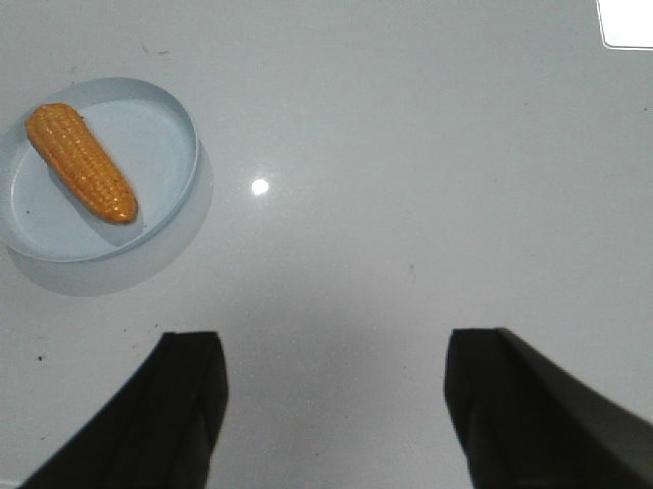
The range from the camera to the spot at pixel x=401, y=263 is 15 in.
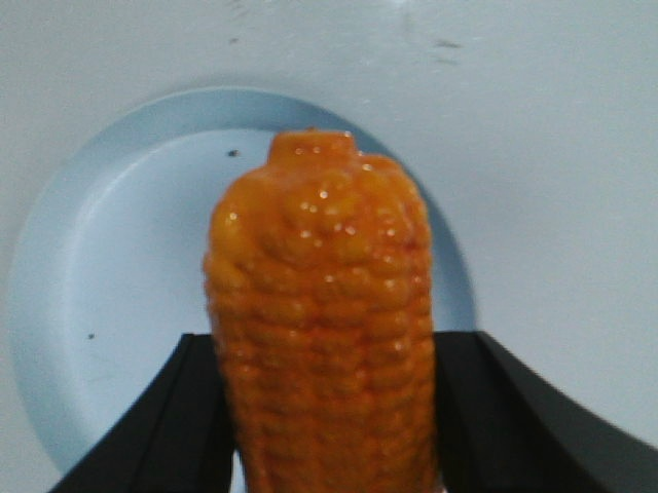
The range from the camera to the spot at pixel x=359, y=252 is 3 in.
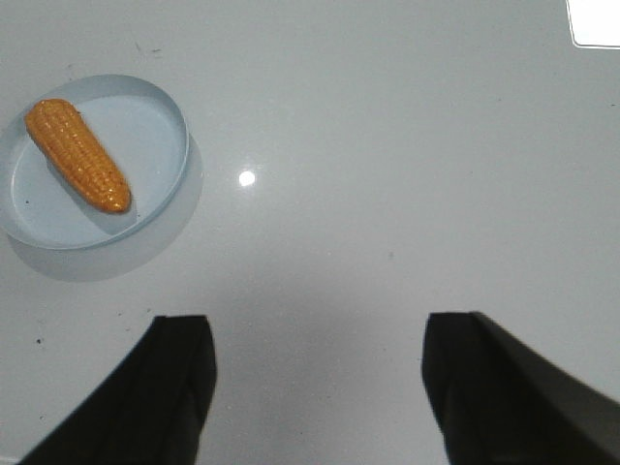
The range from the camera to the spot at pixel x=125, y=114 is 19 in.
